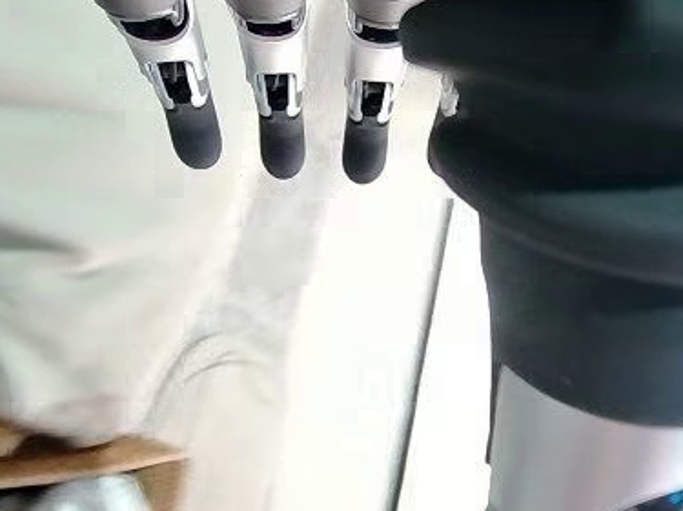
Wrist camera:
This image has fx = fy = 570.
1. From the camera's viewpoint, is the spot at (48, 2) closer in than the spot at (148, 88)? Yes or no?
yes
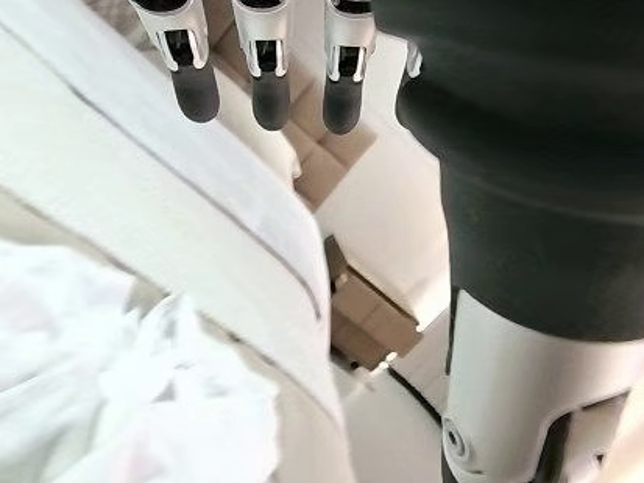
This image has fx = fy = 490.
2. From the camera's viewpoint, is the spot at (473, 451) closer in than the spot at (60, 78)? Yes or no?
yes
